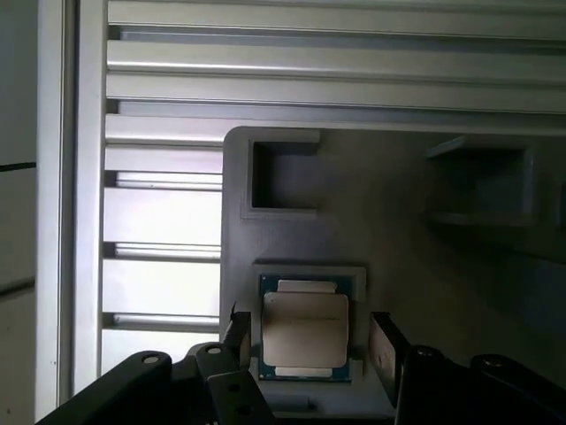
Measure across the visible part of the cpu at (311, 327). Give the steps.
True size ≈ 4.4 cm
Edge pixels: (260, 327), (349, 328)
Size in pixels = sqrt((349 - 260)^2 + (328 - 327)^2) = 89 px
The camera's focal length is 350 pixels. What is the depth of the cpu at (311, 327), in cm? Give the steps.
Depth = focal length * true size / size in pixels = 350 * 4.4 / 89 = 17.3 cm
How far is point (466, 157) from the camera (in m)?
0.174
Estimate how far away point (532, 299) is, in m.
0.152
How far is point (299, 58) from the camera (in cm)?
18.9
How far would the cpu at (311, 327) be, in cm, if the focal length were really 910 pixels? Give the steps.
Depth = focal length * true size / size in pixels = 910 * 4.4 / 89 = 45.0 cm
